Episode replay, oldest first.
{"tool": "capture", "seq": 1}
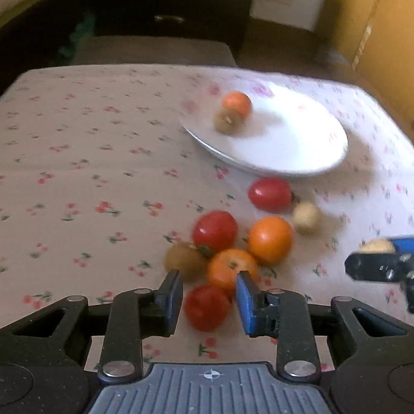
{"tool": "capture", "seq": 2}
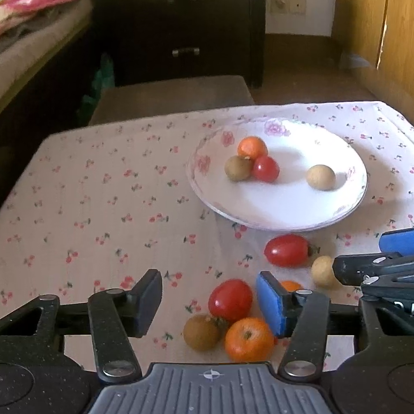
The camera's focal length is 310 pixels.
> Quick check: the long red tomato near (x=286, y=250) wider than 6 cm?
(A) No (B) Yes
A
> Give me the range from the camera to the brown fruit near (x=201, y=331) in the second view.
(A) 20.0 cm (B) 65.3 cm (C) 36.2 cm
A
